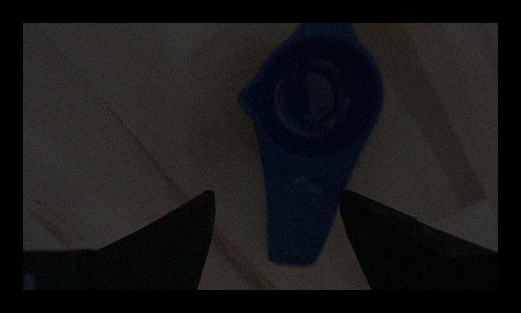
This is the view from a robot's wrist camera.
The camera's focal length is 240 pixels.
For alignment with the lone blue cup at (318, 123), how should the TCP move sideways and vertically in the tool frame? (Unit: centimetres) 1.8 cm to the right / 3.1 cm up
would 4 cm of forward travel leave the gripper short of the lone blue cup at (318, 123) no
